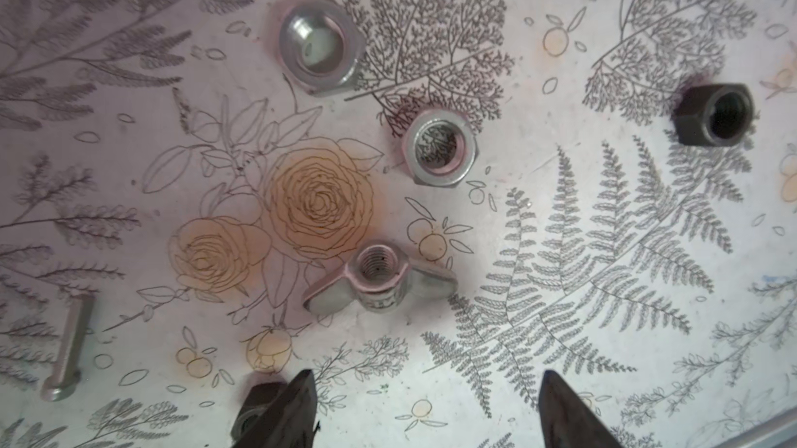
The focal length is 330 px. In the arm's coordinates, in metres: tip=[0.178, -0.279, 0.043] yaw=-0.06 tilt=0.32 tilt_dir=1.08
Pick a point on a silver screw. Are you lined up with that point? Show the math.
Silver screw: at (69, 348)
Spot straight below the gripper: (420, 318)
Offset right in the picture ≈ -0.121 m
Offset up in the picture ≈ 0.000 m
Picture right, in the arm's axes = (cos(yaw), sin(yaw)) = (cos(-0.06), sin(-0.06)) = (0.998, -0.060)
Picture up, in the arm's axes = (-sin(yaw), cos(yaw)) = (0.060, 0.998)
Move = offset right × picture right + offset up × picture up = -0.121 × (0.998, -0.060) + 0.000 × (0.060, 0.998) = (-0.121, 0.007) m
Target = tip + move = (0.178, -0.279) + (-0.121, 0.007) = (0.057, -0.272) m
Length of the move = √((-0.121)² + 0.007²) = 0.121 m
Lined up (within 0.02 m)? 0.121 ≥ 0.02, so no
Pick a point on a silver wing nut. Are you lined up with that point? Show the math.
Silver wing nut: at (376, 279)
Spot straight below the gripper: (420, 318)
Offset right in the picture ≈ -0.015 m
Offset up in the picture ≈ 0.021 m
Picture right, in the arm's axes = (cos(yaw), sin(yaw)) = (cos(-0.06), sin(-0.06)) = (0.998, -0.060)
Picture up, in the arm's axes = (-sin(yaw), cos(yaw)) = (0.060, 0.998)
Move = offset right × picture right + offset up × picture up = -0.015 × (0.998, -0.060) + 0.021 × (0.060, 0.998) = (-0.014, 0.022) m
Target = tip + move = (0.178, -0.279) + (-0.014, 0.022) = (0.164, -0.257) m
Length of the move = √((-0.014)² + 0.022²) = 0.026 m
Lined up (within 0.02 m)? 0.026 ≥ 0.02, so no
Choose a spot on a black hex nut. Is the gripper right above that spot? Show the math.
Black hex nut: at (715, 112)
Spot straight below the gripper: (420, 318)
Offset right in the picture ≈ 0.108 m
Offset up in the picture ≈ 0.075 m
Picture right, in the arm's axes = (cos(yaw), sin(yaw)) = (cos(-0.06), sin(-0.06)) = (0.998, -0.060)
Picture up, in the arm's axes = (-sin(yaw), cos(yaw)) = (0.060, 0.998)
Move = offset right × picture right + offset up × picture up = 0.108 × (0.998, -0.060) + 0.075 × (0.060, 0.998) = (0.112, 0.068) m
Target = tip + move = (0.178, -0.279) + (0.112, 0.068) = (0.290, -0.211) m
Length of the move = √(0.112² + 0.068²) = 0.131 m
Lined up (within 0.02 m)? 0.131 ≥ 0.02, so no
